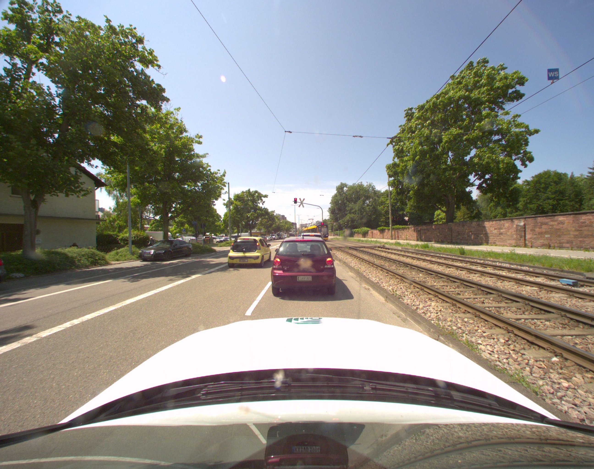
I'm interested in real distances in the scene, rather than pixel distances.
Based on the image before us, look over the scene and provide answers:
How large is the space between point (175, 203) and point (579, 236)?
1074 inches

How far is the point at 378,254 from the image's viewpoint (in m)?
16.2

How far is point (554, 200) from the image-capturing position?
54178mm

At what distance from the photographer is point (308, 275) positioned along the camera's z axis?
17.1 ft

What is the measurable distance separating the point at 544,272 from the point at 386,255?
8.47 m

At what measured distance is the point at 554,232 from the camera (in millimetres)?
12977

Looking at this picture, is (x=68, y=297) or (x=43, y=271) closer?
(x=68, y=297)

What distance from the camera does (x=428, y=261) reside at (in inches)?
452

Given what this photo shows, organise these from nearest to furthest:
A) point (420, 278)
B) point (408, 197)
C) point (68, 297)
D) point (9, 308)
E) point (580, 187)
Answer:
point (9, 308) → point (68, 297) → point (420, 278) → point (408, 197) → point (580, 187)

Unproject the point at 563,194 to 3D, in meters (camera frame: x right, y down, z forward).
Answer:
(63.13, -9.24, 53.39)

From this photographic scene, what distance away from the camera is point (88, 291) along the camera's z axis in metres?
6.57

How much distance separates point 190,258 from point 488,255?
1861 cm

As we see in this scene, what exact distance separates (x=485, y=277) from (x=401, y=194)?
21067 millimetres

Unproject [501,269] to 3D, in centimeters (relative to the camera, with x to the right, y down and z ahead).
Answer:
(799, 143, 888)

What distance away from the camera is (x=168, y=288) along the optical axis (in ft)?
20.9

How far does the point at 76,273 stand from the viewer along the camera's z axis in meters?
10.7

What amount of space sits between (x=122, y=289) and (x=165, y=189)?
1438 centimetres

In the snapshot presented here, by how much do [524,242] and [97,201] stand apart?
3537cm

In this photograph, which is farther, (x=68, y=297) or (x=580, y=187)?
(x=580, y=187)

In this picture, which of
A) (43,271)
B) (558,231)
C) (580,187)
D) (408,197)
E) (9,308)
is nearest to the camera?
(9,308)

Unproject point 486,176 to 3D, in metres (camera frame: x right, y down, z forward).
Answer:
(18.50, -5.55, 22.17)

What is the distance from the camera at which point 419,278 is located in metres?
7.55

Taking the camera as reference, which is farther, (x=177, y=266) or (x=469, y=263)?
(x=177, y=266)
